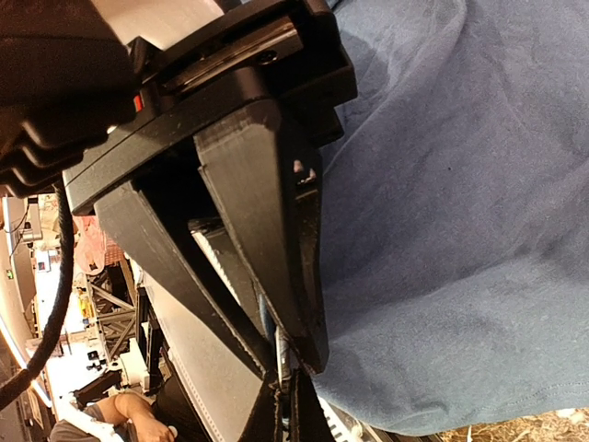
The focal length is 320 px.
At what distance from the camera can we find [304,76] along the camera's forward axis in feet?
0.307

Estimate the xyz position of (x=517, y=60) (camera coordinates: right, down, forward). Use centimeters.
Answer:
(13.5, -9.3, 13.2)

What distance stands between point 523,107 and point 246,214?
0.170 meters

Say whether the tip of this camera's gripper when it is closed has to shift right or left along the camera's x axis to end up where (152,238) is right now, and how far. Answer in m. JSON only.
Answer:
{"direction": "left", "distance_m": 0.037}

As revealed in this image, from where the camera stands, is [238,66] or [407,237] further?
[407,237]

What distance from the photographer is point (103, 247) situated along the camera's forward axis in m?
0.811

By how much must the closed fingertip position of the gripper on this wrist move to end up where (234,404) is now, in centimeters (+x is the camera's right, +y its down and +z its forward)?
(-8.5, 24.7, 35.8)

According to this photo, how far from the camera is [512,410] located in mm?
142

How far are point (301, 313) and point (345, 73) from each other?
7.5 cm

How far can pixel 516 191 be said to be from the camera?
146mm

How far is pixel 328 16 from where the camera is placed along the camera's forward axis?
66 mm

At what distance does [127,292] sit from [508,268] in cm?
387.2

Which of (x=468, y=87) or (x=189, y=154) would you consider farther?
(x=468, y=87)

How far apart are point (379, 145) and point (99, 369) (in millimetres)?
3695

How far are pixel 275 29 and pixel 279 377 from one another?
0.310 ft

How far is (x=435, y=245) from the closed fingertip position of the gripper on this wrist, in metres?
0.138

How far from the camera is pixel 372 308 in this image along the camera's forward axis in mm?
215

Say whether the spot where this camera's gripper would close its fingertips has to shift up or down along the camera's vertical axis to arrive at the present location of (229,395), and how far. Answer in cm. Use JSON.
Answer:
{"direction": "down", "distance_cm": 23.3}

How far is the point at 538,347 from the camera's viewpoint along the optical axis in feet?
0.443

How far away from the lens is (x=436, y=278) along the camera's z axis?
0.613 ft

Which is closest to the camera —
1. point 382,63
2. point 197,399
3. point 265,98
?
point 265,98

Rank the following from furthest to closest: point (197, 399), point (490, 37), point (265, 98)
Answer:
point (197, 399)
point (490, 37)
point (265, 98)

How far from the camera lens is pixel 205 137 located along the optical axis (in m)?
0.068

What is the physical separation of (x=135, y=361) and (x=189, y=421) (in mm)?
282

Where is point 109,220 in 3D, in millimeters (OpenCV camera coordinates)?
(-51, 0, 81)

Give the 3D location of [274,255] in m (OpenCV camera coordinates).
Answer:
(-0.003, 0.008, 0.077)

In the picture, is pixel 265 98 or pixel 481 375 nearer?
pixel 265 98
